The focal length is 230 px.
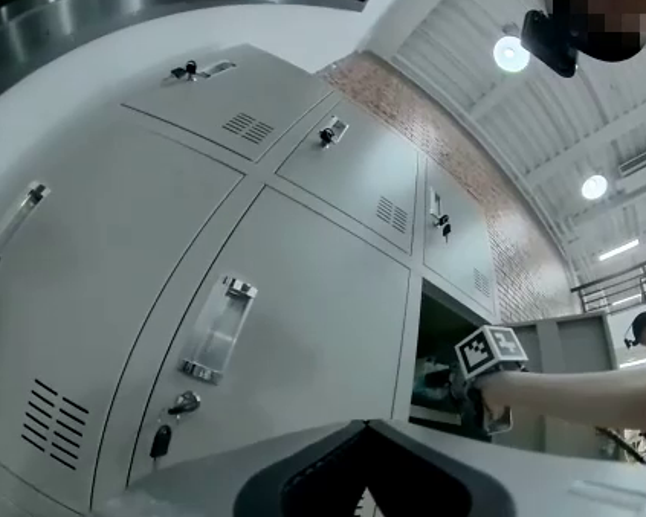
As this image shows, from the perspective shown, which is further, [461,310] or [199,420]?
[461,310]

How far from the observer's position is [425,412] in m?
0.308

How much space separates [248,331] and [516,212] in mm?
3444

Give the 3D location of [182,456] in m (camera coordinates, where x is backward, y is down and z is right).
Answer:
(-0.142, 0.163, -0.130)

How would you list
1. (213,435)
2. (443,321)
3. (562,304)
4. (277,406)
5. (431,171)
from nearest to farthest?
(213,435)
(277,406)
(443,321)
(431,171)
(562,304)

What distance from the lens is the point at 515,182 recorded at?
3.202 meters

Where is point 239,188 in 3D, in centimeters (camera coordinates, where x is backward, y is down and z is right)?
(-30.1, -9.3, -11.0)

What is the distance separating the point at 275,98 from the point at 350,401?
21.63 inches

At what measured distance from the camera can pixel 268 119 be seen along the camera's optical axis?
396mm

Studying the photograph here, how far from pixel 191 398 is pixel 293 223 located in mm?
232

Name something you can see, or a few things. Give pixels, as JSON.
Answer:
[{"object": "bare forearm", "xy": [597, 392]}, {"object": "clear handle", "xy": [213, 331]}]

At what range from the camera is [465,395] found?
0.293 metres

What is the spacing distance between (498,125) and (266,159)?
4.405 m

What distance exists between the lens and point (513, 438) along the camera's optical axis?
25.2 cm

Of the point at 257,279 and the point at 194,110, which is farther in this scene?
the point at 194,110

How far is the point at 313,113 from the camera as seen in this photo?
46.8 centimetres

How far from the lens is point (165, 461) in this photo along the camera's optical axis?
0.437ft

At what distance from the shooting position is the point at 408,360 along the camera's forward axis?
281 millimetres
